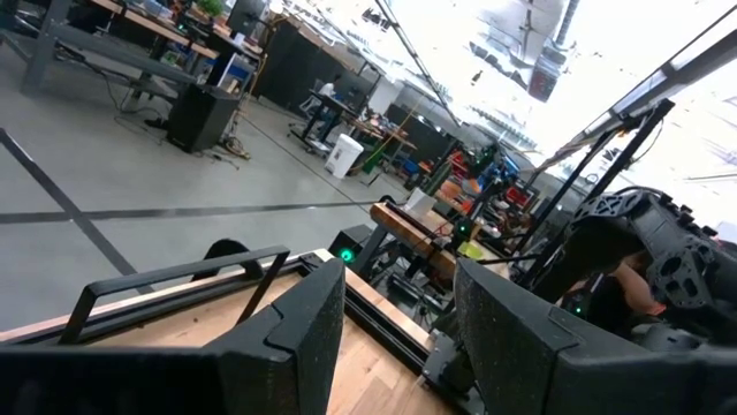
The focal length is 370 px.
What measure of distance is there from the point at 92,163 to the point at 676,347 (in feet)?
9.427

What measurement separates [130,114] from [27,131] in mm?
1200

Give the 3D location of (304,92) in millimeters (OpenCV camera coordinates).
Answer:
(-947, -1680, 5326)

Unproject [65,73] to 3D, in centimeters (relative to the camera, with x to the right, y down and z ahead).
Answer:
(-272.8, -122.4, 329.2)

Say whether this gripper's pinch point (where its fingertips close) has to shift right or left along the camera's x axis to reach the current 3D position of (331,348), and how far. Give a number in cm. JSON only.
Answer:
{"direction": "left", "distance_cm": 1.9}

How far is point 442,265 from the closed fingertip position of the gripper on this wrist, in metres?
1.568

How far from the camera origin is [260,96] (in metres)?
5.462

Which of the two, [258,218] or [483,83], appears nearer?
[258,218]

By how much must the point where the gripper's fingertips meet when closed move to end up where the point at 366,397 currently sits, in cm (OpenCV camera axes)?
(-1.6, 25.5, 43.7)

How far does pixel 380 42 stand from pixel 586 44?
2520 mm

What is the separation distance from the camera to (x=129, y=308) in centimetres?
42.5

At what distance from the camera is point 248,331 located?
6.3cm

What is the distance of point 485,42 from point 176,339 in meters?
4.836

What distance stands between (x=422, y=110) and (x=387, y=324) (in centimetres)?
450.0

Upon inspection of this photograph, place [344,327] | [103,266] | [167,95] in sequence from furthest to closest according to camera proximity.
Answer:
[167,95]
[103,266]
[344,327]

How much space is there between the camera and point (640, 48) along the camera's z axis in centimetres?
292.2

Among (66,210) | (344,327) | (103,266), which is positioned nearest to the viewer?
(344,327)

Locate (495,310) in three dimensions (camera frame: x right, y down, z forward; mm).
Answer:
(26, 21, 78)

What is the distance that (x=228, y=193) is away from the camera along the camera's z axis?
307.7 centimetres

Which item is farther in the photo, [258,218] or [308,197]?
[308,197]

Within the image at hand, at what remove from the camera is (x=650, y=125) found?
1416mm

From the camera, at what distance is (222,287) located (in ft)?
1.819

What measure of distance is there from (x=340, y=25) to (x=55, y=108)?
3477 mm

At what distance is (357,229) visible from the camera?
2436mm

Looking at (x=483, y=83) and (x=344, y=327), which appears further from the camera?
(x=483, y=83)

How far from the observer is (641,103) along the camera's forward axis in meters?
2.195

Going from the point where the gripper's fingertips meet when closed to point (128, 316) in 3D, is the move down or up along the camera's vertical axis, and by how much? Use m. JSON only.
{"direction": "down", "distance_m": 0.099}
